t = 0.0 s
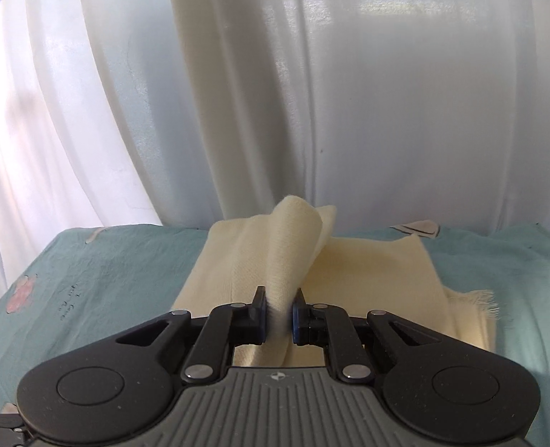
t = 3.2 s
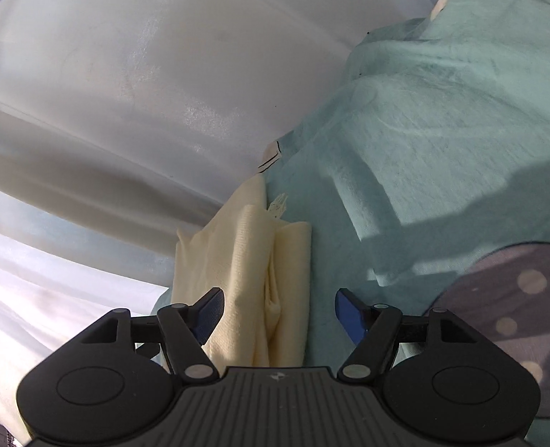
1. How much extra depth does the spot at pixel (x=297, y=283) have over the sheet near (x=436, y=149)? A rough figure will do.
0.05 metres
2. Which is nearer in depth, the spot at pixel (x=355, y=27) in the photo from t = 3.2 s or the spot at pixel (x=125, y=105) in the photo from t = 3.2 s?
The spot at pixel (x=355, y=27) in the photo from t = 3.2 s
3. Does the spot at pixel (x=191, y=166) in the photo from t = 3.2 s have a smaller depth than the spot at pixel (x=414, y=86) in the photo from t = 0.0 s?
No
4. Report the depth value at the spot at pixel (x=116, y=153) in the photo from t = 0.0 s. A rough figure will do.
0.47 metres
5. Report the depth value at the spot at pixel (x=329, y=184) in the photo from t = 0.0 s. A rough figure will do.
0.42 metres
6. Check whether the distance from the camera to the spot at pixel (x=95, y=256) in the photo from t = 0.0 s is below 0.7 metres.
Yes
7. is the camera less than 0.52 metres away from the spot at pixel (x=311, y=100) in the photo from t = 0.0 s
Yes
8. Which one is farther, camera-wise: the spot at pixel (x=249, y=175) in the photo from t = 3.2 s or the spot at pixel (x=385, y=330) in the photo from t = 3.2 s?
The spot at pixel (x=249, y=175) in the photo from t = 3.2 s
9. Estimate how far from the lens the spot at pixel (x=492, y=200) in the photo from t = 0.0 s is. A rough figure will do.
0.35 metres
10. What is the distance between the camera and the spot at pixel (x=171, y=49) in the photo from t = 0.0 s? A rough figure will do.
0.31 metres
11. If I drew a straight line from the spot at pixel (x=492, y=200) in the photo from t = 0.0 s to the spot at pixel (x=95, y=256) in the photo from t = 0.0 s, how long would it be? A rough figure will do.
0.75 metres
